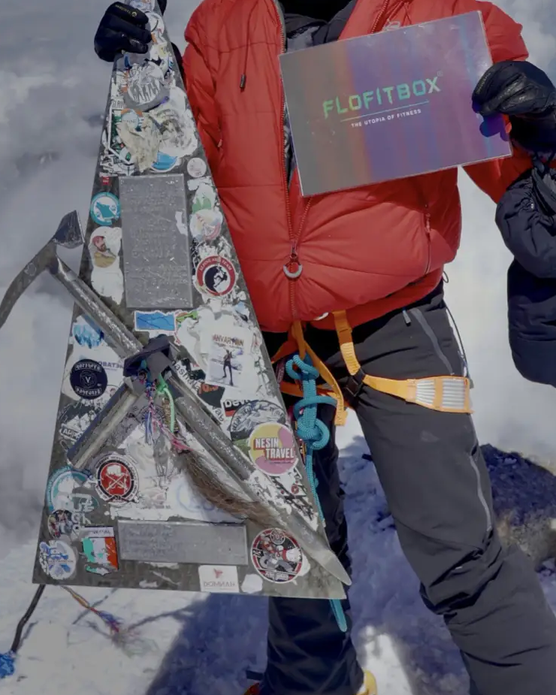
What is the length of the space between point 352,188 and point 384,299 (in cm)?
50

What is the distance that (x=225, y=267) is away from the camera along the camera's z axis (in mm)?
3649

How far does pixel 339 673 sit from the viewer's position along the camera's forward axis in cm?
484

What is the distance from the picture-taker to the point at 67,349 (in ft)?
12.9

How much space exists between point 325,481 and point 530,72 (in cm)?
199

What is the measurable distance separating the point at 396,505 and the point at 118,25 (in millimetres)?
2060

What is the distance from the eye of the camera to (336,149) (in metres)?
3.32

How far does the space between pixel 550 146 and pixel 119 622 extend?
4.00 meters

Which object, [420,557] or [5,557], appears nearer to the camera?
[420,557]

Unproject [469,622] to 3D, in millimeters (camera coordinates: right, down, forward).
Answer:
(666, 960, 3765)

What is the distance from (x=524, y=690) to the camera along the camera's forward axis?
3756 millimetres

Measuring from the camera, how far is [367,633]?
5629 millimetres

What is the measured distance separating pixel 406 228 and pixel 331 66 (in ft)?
2.10

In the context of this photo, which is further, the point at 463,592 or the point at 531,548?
the point at 531,548

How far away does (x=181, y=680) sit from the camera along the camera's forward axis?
5.51 metres

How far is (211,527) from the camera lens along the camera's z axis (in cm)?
393

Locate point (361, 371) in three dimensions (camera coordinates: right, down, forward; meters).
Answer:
(0.31, 0.08, 3.82)

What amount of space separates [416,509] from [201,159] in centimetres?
150

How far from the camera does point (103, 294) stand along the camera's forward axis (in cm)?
385

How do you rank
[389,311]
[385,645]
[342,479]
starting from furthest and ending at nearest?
1. [342,479]
2. [385,645]
3. [389,311]

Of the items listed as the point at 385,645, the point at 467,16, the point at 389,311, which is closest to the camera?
the point at 467,16

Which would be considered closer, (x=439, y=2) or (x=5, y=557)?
(x=439, y=2)

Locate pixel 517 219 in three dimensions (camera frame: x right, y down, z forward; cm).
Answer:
(78, -43, 330)
